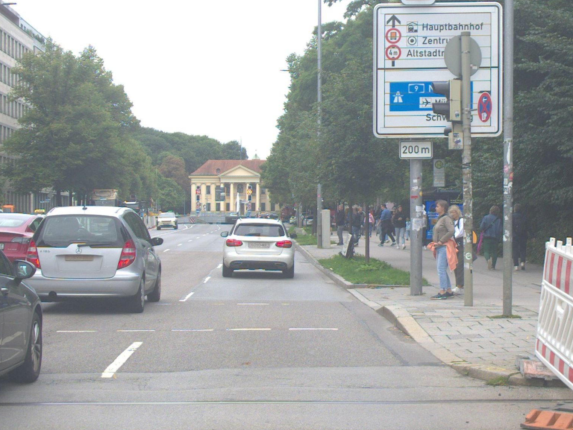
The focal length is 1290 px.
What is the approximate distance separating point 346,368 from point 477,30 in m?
12.7

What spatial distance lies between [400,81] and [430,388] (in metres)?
13.3

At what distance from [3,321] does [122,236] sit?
9017mm

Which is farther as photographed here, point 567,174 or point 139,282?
point 567,174

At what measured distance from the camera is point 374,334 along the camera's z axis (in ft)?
50.0

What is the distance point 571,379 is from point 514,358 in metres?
2.92

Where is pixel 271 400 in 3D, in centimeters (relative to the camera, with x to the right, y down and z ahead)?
(-12, 144, 1008)

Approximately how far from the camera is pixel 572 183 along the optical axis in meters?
31.0

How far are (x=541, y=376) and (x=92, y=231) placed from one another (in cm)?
902

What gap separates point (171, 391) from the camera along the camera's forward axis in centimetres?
1072

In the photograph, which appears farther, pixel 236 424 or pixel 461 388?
pixel 461 388

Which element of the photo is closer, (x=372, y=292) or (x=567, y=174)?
(x=372, y=292)

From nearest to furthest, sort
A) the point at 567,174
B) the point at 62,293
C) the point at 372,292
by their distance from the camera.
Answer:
1. the point at 62,293
2. the point at 372,292
3. the point at 567,174

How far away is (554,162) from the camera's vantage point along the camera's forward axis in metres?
33.9

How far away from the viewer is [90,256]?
17.9 metres

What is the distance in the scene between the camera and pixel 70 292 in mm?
17869

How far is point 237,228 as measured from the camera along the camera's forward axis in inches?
1203

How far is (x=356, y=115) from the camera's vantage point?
34.6 metres

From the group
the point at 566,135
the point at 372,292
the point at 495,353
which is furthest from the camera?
the point at 566,135

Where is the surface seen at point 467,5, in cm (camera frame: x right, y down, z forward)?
(329, -378, 2338)

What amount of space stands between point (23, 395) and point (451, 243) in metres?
13.4

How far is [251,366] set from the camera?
39.4 feet

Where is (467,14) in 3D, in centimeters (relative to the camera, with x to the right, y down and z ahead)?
(328, -360, 2328)
